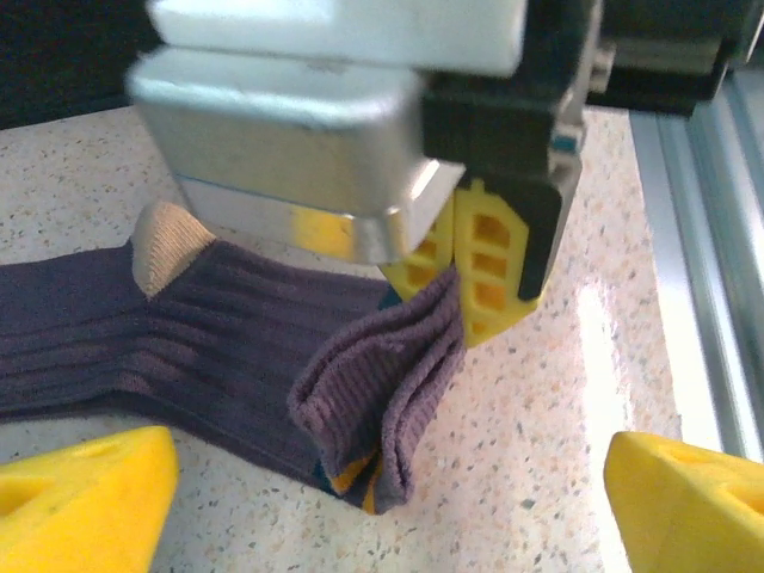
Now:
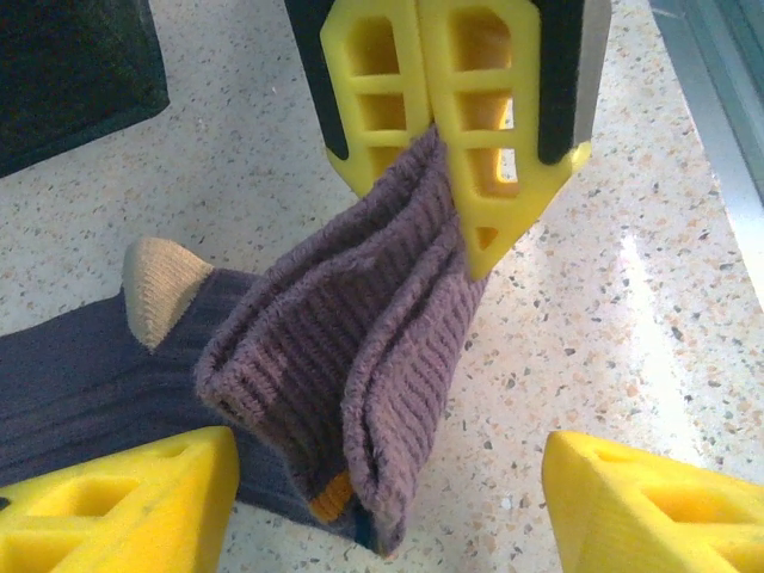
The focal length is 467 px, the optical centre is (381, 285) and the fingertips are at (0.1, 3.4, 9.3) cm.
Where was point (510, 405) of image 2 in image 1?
[456, 386]
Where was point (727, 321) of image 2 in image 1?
[638, 345]
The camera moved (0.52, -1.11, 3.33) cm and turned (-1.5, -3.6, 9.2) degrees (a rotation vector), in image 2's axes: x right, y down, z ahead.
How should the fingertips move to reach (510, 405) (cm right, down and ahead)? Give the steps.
Match in image 1: (456, 386)
Lens distortion: small
Without the rotation = (456, 386) rotated by (1.5, 3.6, -9.2) degrees = (500, 359)
Disparity in y = 359 - 405 = -46 px
Pixels from centre = 359 - 285 = 74 px
Depth = (focal length * move down - pixels from centre * move ahead) / disparity = (467 * (-1.11) - 74 * 3.33) / (-46) = (-518.37 - 246.42) / (-46) = -764.79 / (-46) = 16.6 cm
Right of the camera = (x - centre x) * depth / focal length = (510 - 381) * 16.6 / 467 = 4.6 cm
Down from the camera = (y - centre y) * depth / focal length = (405 - 285) * 16.6 / 467 = 4.3 cm
From the fingertips = (right, down, depth) - fingertips = (4.6, 4.3, 16.6) - (0.1, 3.4, 9.3) = (4.5, 0.9, 7.3) cm
Would the fingertips close on that exact spot? no
